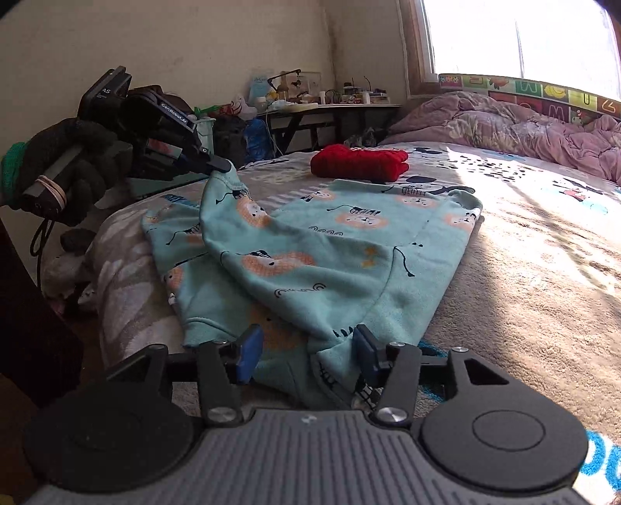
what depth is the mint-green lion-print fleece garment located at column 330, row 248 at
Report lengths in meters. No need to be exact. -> 0.26 meters.
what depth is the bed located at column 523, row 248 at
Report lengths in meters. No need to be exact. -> 0.27 meters.
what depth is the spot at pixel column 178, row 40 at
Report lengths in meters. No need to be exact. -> 1.28 meters.
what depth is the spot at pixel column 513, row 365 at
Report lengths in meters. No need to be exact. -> 0.14 meters.
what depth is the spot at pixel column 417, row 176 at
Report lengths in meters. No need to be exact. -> 0.58 meters.
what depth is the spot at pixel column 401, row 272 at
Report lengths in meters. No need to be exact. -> 0.21 meters.
